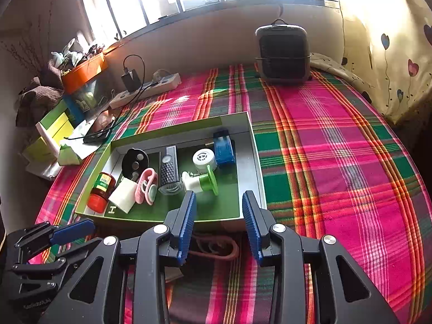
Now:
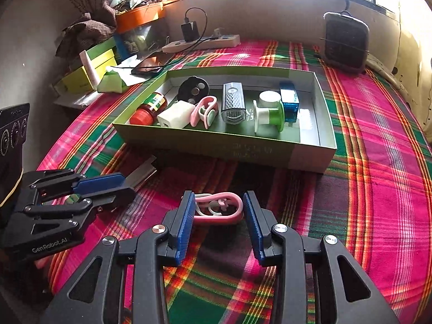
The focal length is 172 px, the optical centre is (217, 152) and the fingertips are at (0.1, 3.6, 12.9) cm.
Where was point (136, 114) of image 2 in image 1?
[90, 199]
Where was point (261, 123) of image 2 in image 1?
[196, 192]
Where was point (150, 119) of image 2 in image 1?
[103, 202]
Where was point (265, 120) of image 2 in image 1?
[199, 189]
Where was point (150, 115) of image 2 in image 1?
[102, 198]
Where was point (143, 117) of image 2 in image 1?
[97, 202]
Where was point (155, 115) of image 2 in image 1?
[106, 197]
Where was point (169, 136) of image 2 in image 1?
[121, 224]
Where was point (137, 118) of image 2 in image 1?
[92, 204]
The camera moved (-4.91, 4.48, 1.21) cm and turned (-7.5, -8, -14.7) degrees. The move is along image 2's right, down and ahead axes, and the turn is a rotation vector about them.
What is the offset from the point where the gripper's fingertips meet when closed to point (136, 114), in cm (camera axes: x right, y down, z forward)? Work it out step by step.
In image 1: (90, 199)
Lens distortion: too large to triangulate
Depth by eye ≈ 19.3 cm
Right of the camera ≈ -10.1 cm
Down from the camera ≈ -4.8 cm
Offset = (right, down, depth) - fingertips = (-10.1, -4.8, 19.3) - (0.1, 3.6, 12.9) = (-10.2, -8.4, 6.4) cm
Between the fingers? no
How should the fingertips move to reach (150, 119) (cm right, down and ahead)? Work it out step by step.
In image 1: (103, 202)
Lens distortion: too large to triangulate
Depth by eye ≈ 20.1 cm
Right of the camera ≈ -8.4 cm
Down from the camera ≈ -4.2 cm
Offset = (right, down, depth) - fingertips = (-8.4, -4.2, 20.1) - (0.1, 3.6, 12.9) = (-8.5, -7.8, 7.2) cm
Between the fingers? no
